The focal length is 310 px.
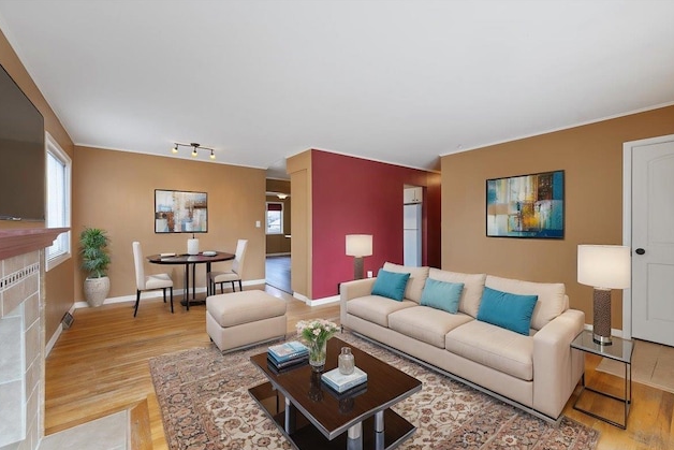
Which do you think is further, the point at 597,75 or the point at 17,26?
the point at 597,75

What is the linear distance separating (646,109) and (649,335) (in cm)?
246

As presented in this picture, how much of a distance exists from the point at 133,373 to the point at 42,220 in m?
1.48

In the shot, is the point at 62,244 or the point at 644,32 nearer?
the point at 644,32

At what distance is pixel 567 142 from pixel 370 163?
2883 mm

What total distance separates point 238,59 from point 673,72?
3.52 metres

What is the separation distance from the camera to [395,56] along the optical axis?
227 cm

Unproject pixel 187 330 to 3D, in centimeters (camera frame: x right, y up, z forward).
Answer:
(-181, -127, 369)

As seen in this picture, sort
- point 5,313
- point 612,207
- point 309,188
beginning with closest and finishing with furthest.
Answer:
point 5,313 → point 612,207 → point 309,188

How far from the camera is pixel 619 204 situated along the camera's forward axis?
352cm

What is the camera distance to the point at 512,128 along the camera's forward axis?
395 cm

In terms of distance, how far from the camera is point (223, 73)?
8.22 ft

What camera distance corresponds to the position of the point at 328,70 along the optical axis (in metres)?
2.46

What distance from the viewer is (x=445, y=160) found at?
527cm

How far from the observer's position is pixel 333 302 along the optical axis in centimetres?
509

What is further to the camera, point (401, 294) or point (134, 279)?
point (134, 279)

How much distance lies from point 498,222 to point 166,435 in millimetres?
4544

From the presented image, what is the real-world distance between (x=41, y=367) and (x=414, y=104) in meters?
3.65

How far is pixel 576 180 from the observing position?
12.5 ft

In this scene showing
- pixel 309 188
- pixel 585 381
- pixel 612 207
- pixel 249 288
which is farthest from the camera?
pixel 249 288

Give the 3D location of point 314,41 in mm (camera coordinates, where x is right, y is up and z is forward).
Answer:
(-149, 1239, 2072)

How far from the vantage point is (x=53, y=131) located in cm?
333

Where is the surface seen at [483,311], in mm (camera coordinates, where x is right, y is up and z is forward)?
(1291, -766, 2703)
